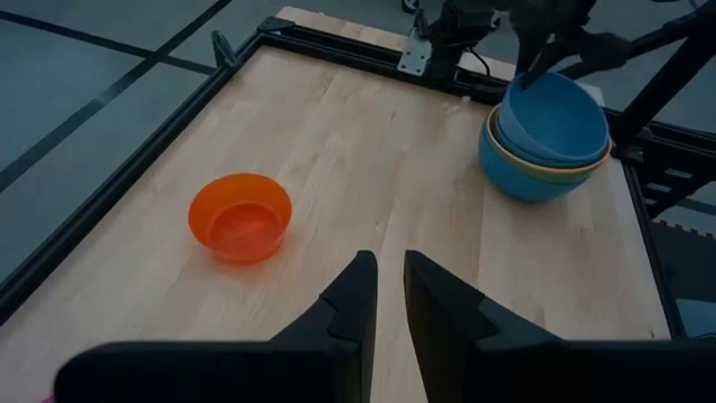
Operator: Tell me how much more distant point (26, 97) is than point (77, 315). Measure in centimetres.
Robot: 123.0
Operator: Tell me how much more distant point (688, 137) is than point (399, 291). Measure in centimetres.
Robot: 25.7
Operator: Tell me how much more distant point (226, 119) is than point (147, 204). Measure in centimetres.
Robot: 12.1
Operator: Estimate depth: point (380, 214). Measure in centimetres.
Robot: 51.2
Operator: How much distance lies between point (399, 291) and point (147, 204), point to point in centimetres?
Robot: 34.6
